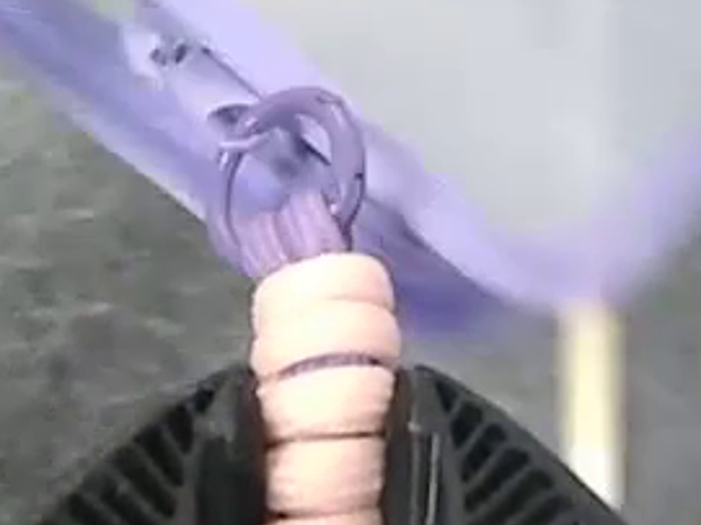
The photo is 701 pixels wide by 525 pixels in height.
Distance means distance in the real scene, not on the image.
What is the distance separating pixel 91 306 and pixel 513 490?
0.675 feet

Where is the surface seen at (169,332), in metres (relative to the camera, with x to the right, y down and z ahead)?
(-0.046, 0.018, 0.299)

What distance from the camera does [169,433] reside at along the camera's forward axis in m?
0.120

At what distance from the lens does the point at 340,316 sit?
136 millimetres

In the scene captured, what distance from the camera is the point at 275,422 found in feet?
0.436

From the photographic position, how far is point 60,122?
31.1cm

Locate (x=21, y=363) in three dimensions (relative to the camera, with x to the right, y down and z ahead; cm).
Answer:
(-8.1, 2.5, 29.4)

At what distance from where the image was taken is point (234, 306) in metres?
0.303

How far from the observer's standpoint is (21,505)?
28.6cm

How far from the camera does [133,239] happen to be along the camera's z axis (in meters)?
0.305

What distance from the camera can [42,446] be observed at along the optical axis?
11.40 inches

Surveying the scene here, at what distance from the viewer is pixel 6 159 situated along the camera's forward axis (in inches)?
12.11

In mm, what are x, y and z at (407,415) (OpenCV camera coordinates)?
(6, 16, 125)
